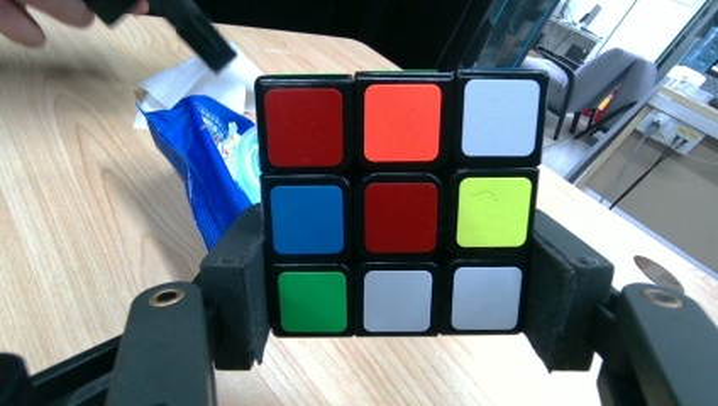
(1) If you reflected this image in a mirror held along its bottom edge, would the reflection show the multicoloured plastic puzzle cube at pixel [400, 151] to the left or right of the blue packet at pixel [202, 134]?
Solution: Right.
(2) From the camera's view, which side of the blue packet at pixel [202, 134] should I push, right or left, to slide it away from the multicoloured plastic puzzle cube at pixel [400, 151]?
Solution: Right.
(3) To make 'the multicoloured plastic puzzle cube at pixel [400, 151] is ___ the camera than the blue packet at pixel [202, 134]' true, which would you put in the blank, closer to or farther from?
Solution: Closer to.
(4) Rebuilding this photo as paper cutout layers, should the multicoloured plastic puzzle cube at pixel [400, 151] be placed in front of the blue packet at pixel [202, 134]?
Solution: Yes.
